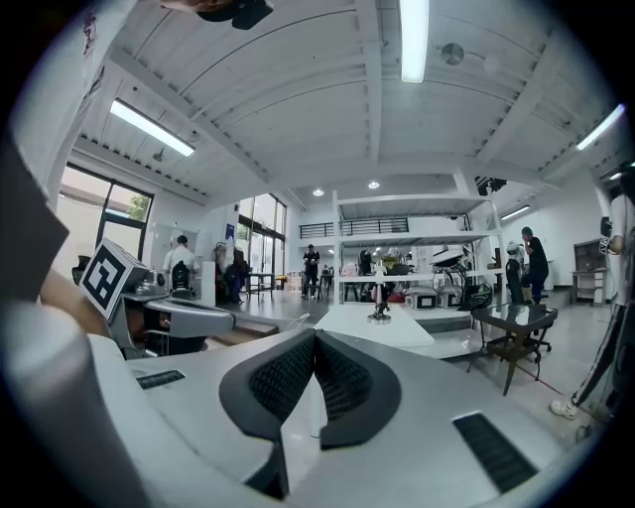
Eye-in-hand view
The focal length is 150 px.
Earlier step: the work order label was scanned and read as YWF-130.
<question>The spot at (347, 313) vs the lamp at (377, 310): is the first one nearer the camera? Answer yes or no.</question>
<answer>No.</answer>
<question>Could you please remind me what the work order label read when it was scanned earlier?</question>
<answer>The work order label read YWF-130.</answer>
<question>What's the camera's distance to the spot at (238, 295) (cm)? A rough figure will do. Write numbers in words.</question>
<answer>Three hundred thirty-four centimetres.</answer>
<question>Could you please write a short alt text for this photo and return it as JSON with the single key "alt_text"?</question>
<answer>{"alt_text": "Fisheye view past a gripper's dark fingertips into a bright indoor workspace with shelving, tables and several people."}</answer>
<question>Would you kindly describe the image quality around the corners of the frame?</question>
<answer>Dark, with heavy fisheye vignetting</answer>
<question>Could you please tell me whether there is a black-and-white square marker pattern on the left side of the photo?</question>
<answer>Yes, there is a black-and-white square marker pattern on the left side.</answer>
